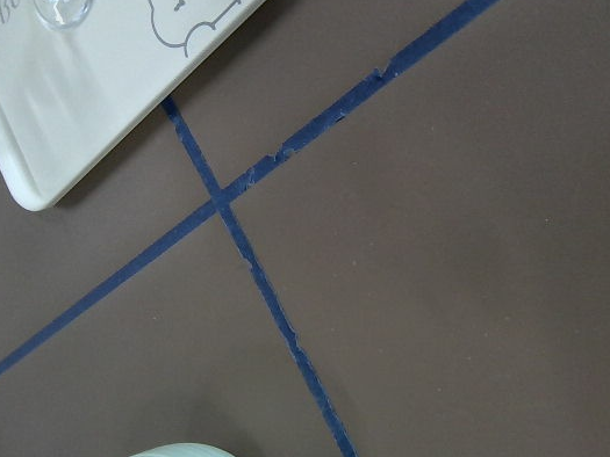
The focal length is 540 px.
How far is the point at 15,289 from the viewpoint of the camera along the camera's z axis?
18.49 inches

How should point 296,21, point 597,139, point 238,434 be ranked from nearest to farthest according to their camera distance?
point 597,139, point 296,21, point 238,434

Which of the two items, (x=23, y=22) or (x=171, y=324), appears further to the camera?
(x=23, y=22)

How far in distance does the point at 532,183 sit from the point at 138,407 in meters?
0.322

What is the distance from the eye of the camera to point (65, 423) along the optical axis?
45.7 centimetres

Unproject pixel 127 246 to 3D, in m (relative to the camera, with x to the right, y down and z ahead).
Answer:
(-0.129, 0.013, 0.394)

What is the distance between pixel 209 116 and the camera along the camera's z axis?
0.343m

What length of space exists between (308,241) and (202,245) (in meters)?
0.081

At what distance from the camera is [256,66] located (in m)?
0.321

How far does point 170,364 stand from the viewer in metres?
0.387

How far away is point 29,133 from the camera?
1.418ft

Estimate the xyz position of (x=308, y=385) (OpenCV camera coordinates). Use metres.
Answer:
(0.002, 0.096, 0.330)

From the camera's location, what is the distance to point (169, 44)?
1.146 feet

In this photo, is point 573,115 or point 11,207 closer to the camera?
point 573,115

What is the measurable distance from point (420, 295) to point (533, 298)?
0.188 feet

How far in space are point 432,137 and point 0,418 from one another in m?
0.473

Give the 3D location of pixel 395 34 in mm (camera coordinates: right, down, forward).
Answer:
(47, -101, 276)

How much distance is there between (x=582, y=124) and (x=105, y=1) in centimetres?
31.6

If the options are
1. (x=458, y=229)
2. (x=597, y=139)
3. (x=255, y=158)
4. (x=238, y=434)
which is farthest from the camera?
(x=238, y=434)

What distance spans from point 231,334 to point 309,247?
0.282 feet

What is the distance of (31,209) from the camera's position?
424 millimetres

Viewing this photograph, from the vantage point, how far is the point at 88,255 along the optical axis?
16.41 inches

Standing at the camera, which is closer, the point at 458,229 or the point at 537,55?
the point at 537,55
